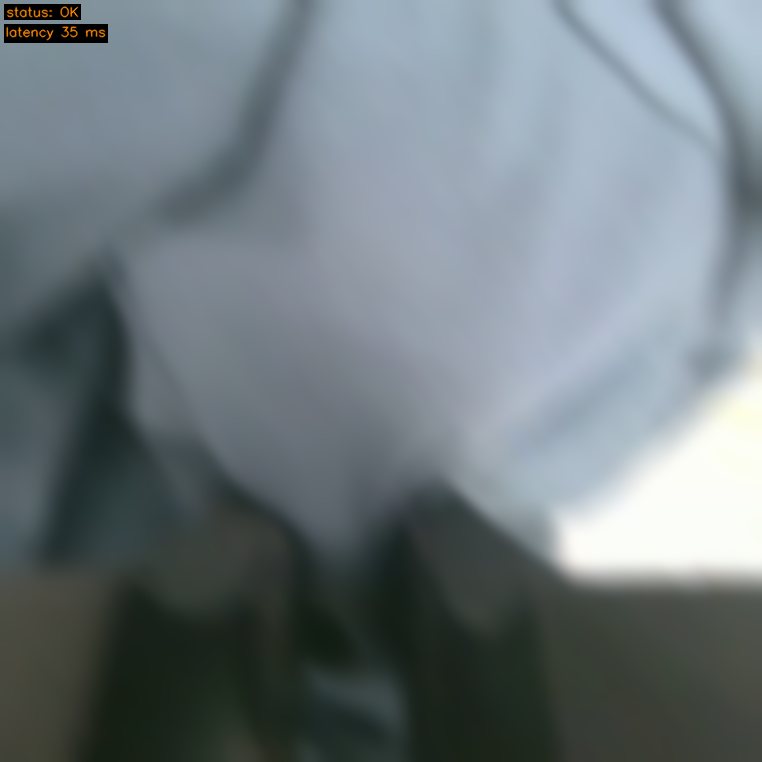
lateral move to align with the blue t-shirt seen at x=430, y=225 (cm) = 1.2 right
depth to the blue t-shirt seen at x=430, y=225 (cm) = 10.6
